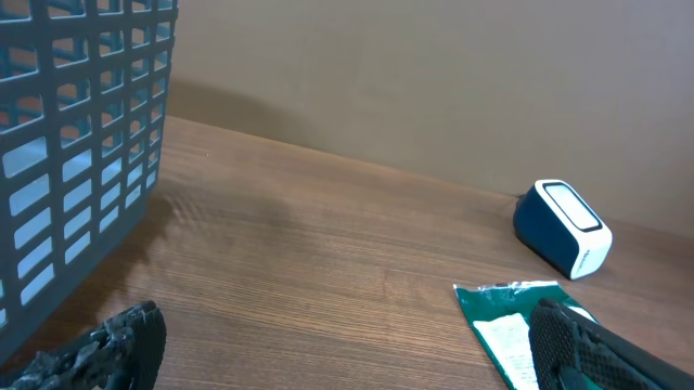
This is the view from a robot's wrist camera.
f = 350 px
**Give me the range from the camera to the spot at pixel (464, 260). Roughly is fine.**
44 cm

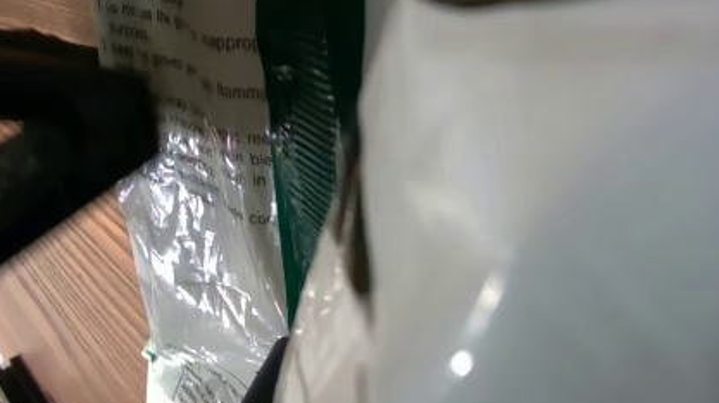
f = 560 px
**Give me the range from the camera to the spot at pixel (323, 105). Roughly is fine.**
8 cm

